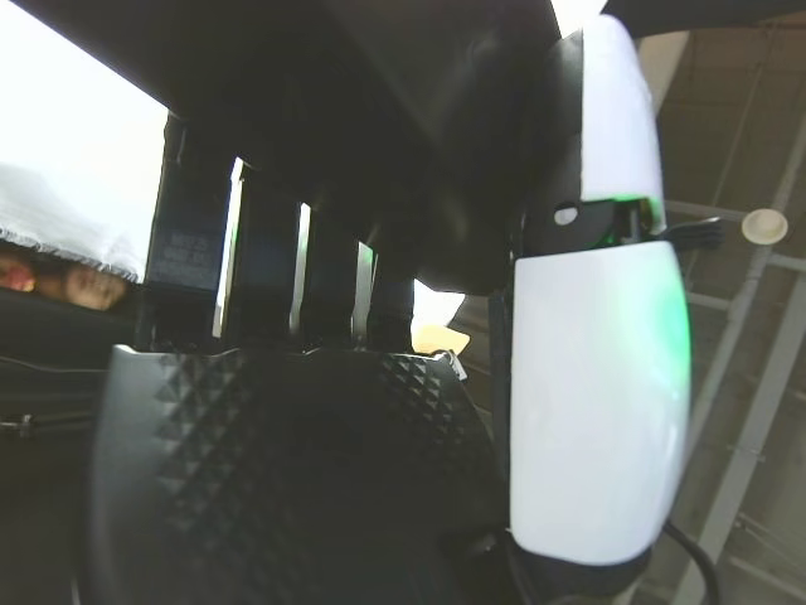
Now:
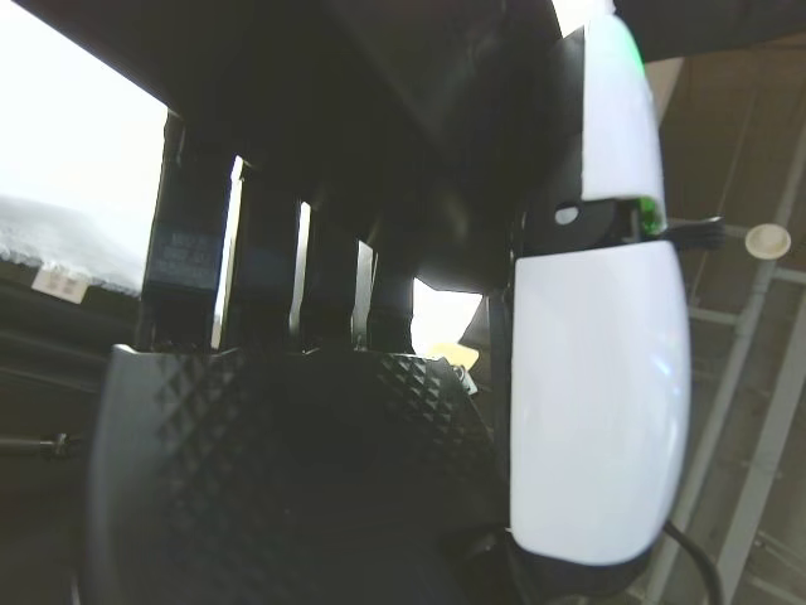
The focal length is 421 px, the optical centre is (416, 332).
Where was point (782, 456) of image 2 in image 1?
[766, 441]
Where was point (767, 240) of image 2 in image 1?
[764, 225]
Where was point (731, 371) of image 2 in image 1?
[720, 356]
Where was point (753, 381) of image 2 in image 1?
[742, 366]
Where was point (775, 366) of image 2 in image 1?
[764, 352]
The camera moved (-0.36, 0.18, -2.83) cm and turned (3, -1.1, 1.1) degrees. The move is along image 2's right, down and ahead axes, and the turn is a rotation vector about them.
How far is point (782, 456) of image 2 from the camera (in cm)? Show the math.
Match in image 1: (766, 441)
Lens distortion: too large to triangulate
Depth ≈ 200.8 cm
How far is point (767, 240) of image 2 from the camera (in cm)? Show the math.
Match in image 1: (764, 225)
Lens distortion: too large to triangulate
Depth ≈ 206.6 cm
